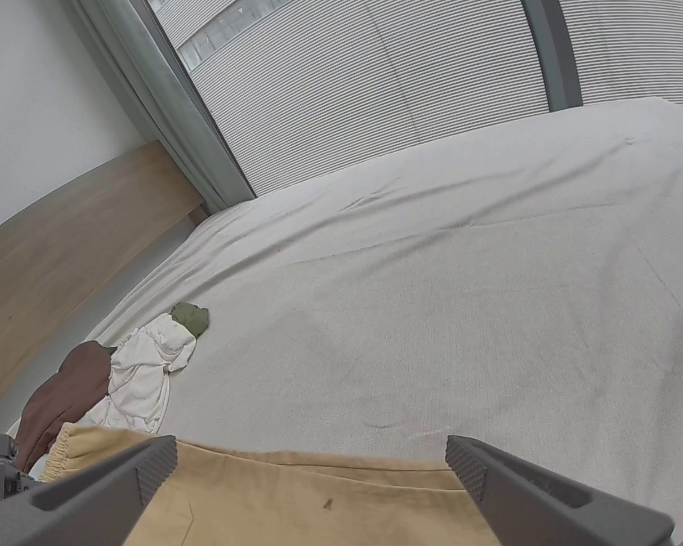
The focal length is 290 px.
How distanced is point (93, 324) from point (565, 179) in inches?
53.94

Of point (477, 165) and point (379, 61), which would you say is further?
point (379, 61)

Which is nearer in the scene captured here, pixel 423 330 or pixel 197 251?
pixel 423 330

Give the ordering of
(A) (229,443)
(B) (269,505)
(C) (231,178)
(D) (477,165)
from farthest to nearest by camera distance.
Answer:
(C) (231,178)
(D) (477,165)
(A) (229,443)
(B) (269,505)

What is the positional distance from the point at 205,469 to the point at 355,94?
4.010 ft

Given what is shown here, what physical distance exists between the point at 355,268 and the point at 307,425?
256 millimetres

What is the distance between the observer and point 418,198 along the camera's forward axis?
568mm

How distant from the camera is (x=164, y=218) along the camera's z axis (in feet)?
3.73

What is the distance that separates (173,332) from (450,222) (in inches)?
19.74

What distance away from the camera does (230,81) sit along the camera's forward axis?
3.593 ft

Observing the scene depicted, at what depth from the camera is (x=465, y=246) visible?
38.9 centimetres

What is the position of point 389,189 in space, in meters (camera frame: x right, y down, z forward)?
(0.115, -0.199, 0.686)

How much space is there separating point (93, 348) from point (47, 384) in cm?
13.8

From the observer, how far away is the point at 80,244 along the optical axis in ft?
2.60

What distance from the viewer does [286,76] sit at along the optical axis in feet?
3.45

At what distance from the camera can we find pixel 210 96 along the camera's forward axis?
1.14 meters

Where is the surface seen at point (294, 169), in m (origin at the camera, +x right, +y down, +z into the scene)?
(-0.207, -0.468, 1.272)

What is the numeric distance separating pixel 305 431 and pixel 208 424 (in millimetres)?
142

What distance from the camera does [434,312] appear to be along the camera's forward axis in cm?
31.8

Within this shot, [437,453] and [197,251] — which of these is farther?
[197,251]

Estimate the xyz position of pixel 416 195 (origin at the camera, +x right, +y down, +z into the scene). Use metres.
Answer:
(0.154, -0.158, 0.584)

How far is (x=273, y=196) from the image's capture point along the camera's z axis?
1153 millimetres

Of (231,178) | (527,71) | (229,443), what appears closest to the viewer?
(229,443)
